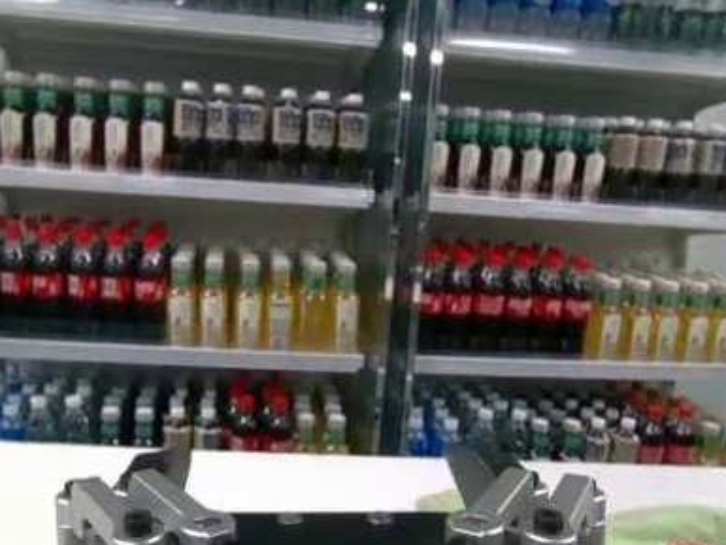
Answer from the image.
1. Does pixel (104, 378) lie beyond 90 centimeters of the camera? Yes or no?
Yes.
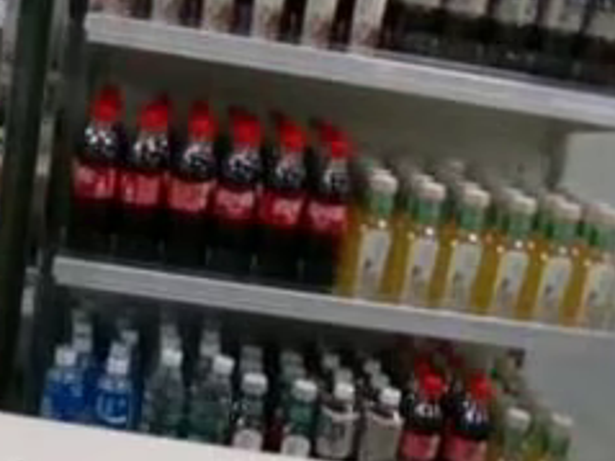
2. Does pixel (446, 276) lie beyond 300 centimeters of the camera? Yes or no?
No.
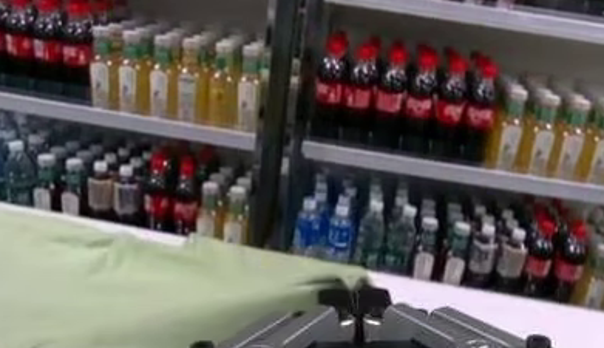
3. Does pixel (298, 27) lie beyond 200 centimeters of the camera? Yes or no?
No.
